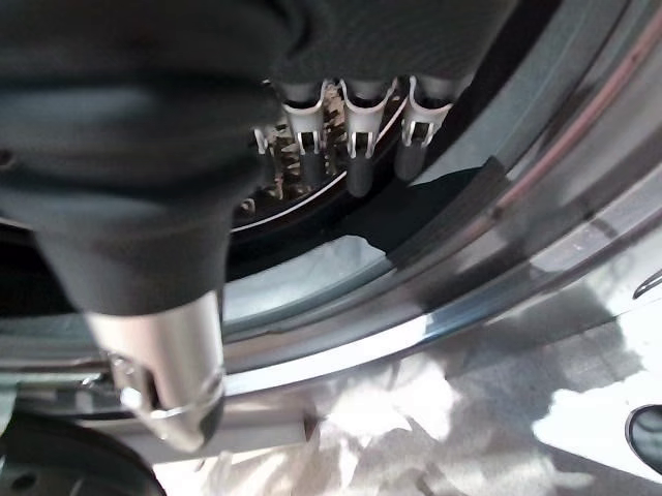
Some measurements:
How far from the camera would you say the spot at [608, 87] is (mm)? Digits only.
101
How far from the camera would you say the spot at [655, 89] is (mm)? Digits only.
101
How far from the camera would you say the spot at [460, 68] is (mm)? Digits only.
66
How far from the camera would you say the spot at [428, 63] is (mm)? Digits only.
64
How far from the camera would you say the spot at [647, 97] is (mm)? Digits only.
104
